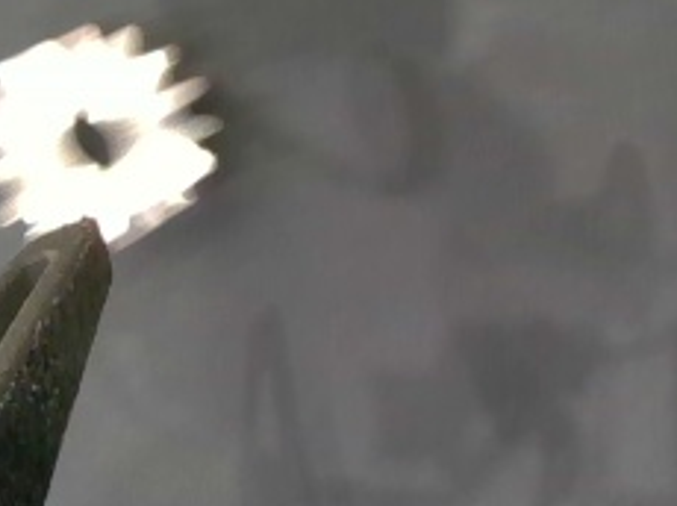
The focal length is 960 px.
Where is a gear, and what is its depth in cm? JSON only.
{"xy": [89, 130], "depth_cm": 19.8}
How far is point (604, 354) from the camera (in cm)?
24.8
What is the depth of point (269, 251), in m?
0.23
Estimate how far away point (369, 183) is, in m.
0.23
